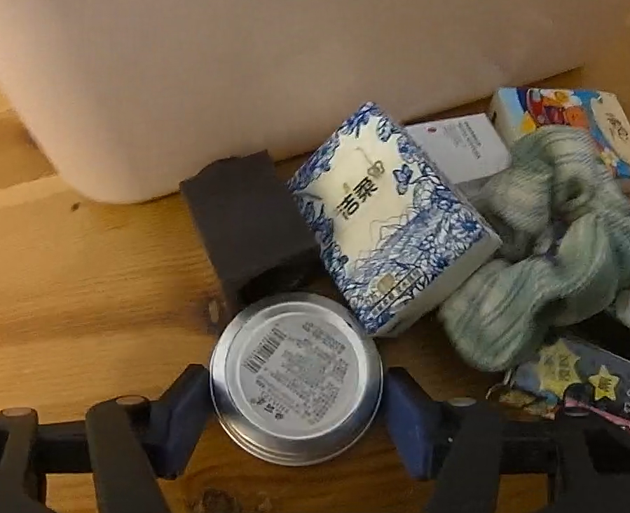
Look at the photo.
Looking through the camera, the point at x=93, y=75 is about 9cm away.
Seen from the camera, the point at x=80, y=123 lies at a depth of 10cm.
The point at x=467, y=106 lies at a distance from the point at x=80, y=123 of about 16cm.
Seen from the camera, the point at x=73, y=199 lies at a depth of 15cm.
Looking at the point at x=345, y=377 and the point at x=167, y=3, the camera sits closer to the point at x=167, y=3.
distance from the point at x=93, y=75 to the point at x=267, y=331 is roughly 8cm
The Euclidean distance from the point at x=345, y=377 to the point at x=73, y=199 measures 12cm.
